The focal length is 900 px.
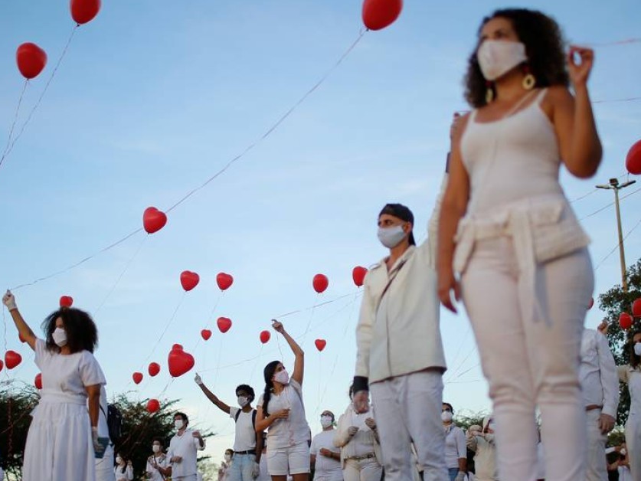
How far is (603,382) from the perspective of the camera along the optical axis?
9209mm

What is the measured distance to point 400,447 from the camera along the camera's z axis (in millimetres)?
6268

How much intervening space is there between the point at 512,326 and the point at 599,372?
616 cm

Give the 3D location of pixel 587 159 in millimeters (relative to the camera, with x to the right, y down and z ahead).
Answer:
(1029, -311, 3558)

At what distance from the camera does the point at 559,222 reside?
3.50 m

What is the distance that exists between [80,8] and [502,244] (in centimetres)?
856

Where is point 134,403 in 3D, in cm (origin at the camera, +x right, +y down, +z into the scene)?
(-944, 827, 4540)

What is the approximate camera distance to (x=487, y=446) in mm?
15653

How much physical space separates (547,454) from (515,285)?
66cm

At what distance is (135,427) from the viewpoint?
3595cm

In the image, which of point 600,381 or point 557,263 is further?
point 600,381

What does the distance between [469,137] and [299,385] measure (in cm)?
780

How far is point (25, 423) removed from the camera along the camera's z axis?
122ft

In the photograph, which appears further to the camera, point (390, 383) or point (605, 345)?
point (605, 345)

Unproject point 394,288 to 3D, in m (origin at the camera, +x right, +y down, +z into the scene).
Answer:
(0.53, 0.34, 6.52)

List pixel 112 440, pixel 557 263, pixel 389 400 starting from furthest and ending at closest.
pixel 112 440 > pixel 389 400 > pixel 557 263

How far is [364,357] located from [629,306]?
30773 millimetres

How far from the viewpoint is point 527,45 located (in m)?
3.96

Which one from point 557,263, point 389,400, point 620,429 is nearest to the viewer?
point 557,263

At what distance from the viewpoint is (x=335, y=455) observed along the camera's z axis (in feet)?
51.9

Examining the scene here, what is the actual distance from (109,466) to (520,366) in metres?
13.5

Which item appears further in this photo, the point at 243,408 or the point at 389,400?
the point at 243,408

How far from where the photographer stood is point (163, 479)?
75.7 ft
